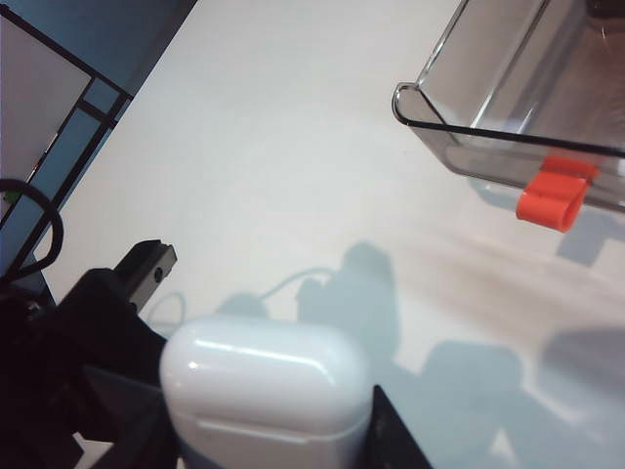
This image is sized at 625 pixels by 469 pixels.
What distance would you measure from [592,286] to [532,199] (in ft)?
0.250

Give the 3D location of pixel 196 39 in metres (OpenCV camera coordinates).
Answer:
(-0.174, -0.277, 0.640)

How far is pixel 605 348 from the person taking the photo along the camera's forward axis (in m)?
0.176

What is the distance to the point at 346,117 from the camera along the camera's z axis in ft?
1.129

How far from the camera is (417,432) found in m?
0.207

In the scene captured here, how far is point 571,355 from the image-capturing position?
0.596 feet

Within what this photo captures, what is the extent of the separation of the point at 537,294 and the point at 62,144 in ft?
9.103

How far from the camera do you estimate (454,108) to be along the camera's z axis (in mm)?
185

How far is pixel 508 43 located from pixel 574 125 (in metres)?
0.063

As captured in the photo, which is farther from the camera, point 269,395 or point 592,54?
point 592,54

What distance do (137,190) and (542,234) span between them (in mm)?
464

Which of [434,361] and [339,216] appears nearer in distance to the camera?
[434,361]

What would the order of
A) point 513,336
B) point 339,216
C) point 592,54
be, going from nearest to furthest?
point 513,336 < point 592,54 < point 339,216

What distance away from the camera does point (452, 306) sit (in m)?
0.223

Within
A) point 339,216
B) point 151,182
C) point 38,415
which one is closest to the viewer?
point 38,415

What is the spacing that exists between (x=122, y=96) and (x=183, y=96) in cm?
228.9

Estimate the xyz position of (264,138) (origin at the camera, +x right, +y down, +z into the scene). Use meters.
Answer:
(-0.049, -0.087, 0.407)

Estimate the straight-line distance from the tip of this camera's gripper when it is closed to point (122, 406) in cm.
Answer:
6.1

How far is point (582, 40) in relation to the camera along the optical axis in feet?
0.794

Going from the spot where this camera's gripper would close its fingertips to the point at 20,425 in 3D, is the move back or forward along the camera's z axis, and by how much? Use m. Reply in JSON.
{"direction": "forward", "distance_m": 0.021}

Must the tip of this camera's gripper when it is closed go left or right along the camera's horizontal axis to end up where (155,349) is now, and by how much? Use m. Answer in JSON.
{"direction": "left", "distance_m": 0.038}

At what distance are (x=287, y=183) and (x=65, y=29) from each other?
8.945 feet

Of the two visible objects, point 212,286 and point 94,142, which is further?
point 94,142

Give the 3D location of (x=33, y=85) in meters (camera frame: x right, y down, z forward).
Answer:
(-1.367, -0.709, 2.139)

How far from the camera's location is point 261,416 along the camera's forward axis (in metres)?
0.084

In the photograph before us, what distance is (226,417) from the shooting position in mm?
85

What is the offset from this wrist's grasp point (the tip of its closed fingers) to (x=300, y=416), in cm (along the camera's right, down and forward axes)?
(0.6, -0.3, -1.3)
